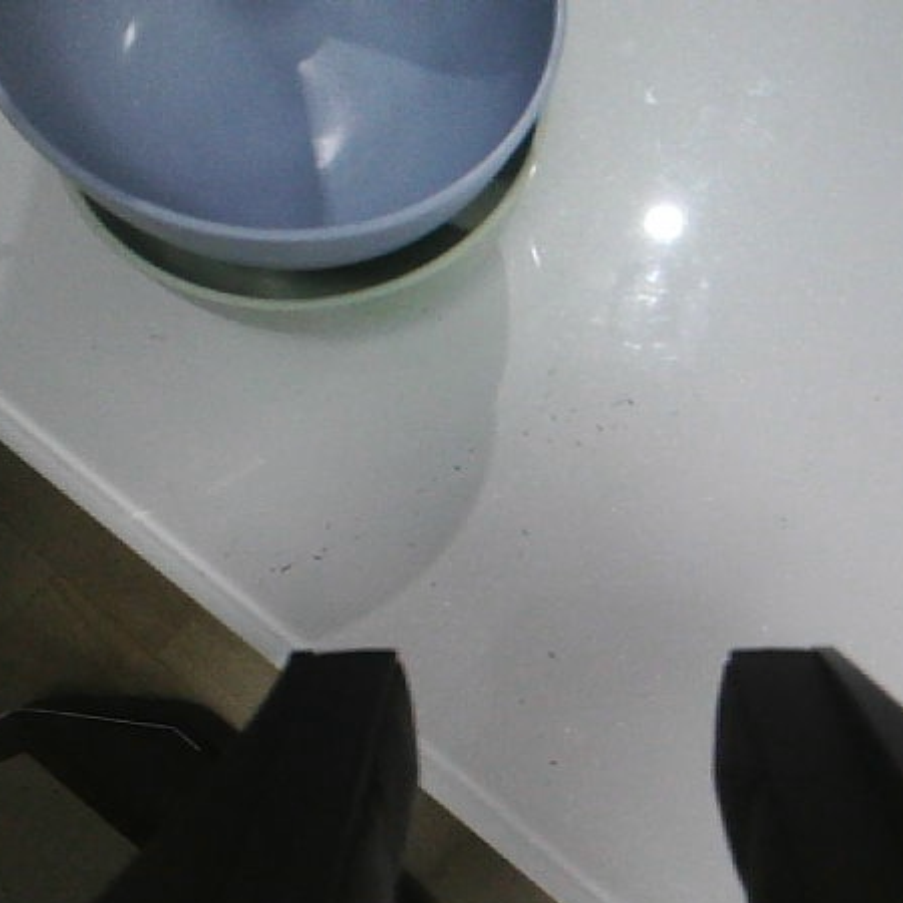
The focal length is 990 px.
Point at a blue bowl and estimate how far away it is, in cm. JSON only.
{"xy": [255, 131], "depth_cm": 32.6}
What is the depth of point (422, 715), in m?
0.281
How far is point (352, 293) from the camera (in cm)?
26.1
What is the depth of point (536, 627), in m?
0.290
